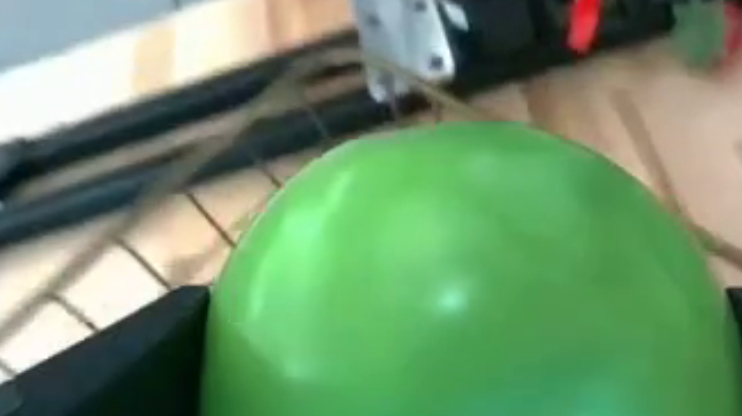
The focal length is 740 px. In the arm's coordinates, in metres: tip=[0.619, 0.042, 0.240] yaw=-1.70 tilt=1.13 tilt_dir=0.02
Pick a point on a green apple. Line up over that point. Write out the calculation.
Green apple: pixel (478, 355)
Spot straight below the gripper: (469, 322)
Gap right in the image ≈ 0.006 m
Gap up in the image ≈ -0.019 m
Image right, in the arm's axes = (cos(yaw), sin(yaw)) = (cos(-1.70), sin(-1.70)) = (-0.129, -0.992)
Image up, in the arm's axes = (-sin(yaw), cos(yaw)) = (0.992, -0.129)
Move = gap right × image right + gap up × image up = 0.006 × (-0.129, -0.992) + (-0.019) × (0.992, -0.129) = (-0.020, -0.004) m
Goal = tip + move = (0.619, 0.042) + (-0.020, -0.004) = (0.599, 0.038) m
Distance to move = √((-0.020)² + (-0.004)²) = 0.02040 m
Lined up to begin with (within 0.02 m)? 0.02040 ≥ 0.02, so no
